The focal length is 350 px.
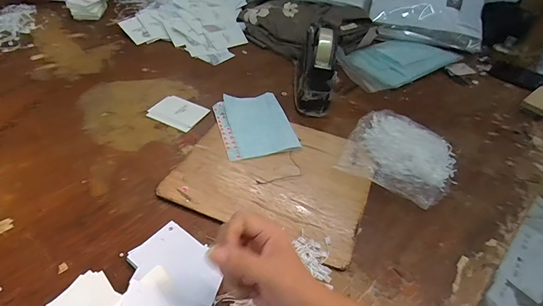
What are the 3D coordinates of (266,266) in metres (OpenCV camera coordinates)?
(-0.004, 0.098, 0.301)

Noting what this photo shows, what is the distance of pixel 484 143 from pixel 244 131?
444 mm

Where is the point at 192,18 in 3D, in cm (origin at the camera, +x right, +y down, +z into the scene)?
(-19.4, -32.8, 84.9)

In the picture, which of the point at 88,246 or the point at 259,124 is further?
the point at 259,124

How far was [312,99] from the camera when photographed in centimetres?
64.2

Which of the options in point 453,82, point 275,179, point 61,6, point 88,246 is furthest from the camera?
point 61,6

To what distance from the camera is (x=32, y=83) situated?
26.29 inches

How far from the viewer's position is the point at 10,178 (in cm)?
50.8

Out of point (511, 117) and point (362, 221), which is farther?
point (511, 117)

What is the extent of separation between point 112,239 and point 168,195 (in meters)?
0.091

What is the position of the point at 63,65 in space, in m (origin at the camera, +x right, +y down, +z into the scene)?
(-0.433, -0.182, 0.720)

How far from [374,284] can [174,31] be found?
0.706 meters

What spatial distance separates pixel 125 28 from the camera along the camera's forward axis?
0.830m

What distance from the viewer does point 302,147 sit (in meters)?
0.584

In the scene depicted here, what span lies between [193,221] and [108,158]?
18.9cm

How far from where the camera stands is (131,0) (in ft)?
3.210

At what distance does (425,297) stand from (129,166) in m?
0.449

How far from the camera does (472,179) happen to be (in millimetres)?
570

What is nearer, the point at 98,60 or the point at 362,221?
the point at 362,221

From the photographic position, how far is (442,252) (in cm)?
47.2

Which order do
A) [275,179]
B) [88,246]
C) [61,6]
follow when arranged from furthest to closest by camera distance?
[61,6] → [275,179] → [88,246]

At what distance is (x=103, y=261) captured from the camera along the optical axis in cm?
42.5

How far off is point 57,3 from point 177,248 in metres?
0.849
